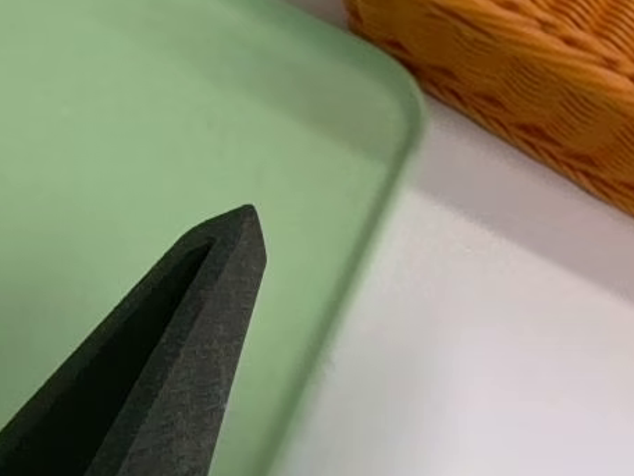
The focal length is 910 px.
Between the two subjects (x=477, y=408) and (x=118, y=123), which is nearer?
(x=477, y=408)

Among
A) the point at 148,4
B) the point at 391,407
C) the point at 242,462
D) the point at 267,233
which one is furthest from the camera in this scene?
the point at 148,4

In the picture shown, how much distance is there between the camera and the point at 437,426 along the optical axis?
302 millimetres

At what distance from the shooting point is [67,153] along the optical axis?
32.7 centimetres

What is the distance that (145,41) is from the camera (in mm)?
358

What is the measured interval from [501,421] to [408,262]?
2.67 inches

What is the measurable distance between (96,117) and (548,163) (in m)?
0.173

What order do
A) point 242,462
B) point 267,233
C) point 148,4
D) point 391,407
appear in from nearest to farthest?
point 242,462
point 391,407
point 267,233
point 148,4

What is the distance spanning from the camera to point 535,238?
1.155ft

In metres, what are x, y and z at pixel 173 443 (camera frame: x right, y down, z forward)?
(-0.014, 0.020, 0.094)

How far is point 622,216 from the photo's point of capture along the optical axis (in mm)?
367

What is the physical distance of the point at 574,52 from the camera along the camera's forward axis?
28.4 cm

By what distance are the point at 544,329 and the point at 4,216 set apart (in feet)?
0.607

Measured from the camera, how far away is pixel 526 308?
334 millimetres

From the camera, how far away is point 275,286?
0.316 metres

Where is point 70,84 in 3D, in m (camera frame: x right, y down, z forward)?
(-0.082, -0.053, 0.341)

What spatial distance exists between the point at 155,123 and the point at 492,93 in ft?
0.410

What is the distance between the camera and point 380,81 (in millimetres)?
367

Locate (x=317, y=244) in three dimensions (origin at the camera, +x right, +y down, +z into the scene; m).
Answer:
(0.002, 0.002, 0.327)

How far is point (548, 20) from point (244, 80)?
12.3cm

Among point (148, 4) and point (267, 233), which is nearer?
point (267, 233)

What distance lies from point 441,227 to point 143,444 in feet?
0.879

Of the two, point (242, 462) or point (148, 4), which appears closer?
point (242, 462)
